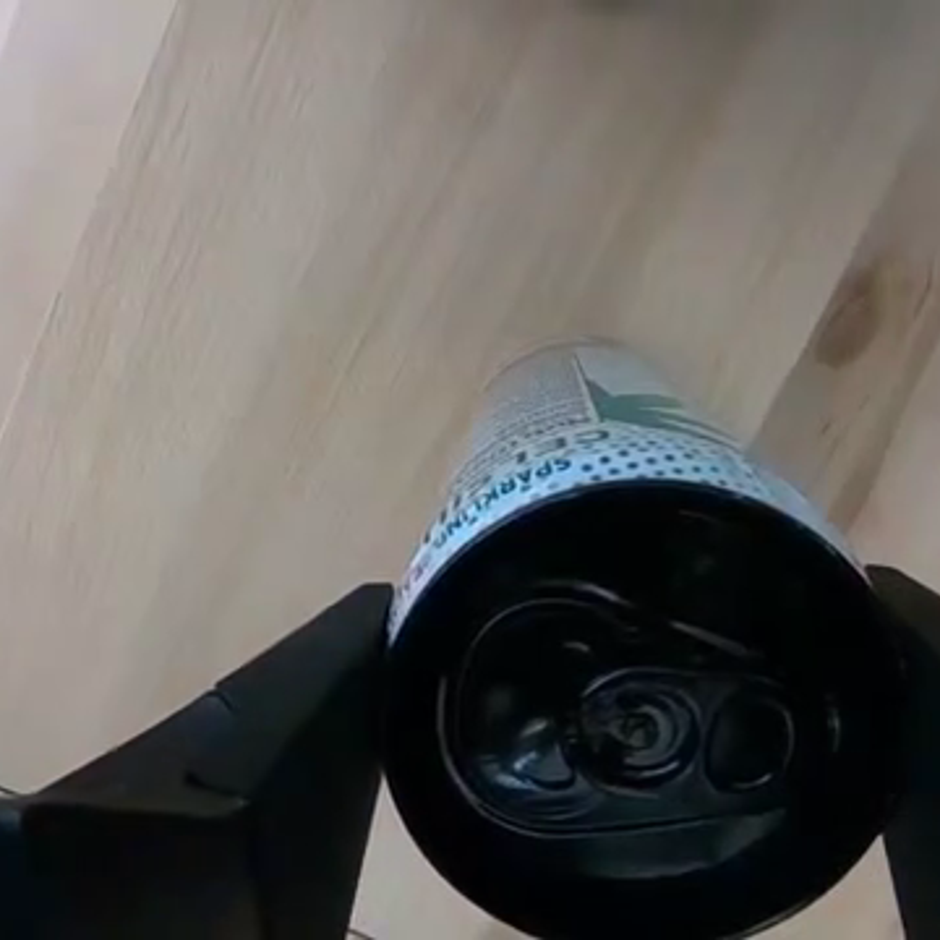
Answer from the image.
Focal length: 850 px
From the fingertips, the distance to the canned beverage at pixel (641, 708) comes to 2 cm.
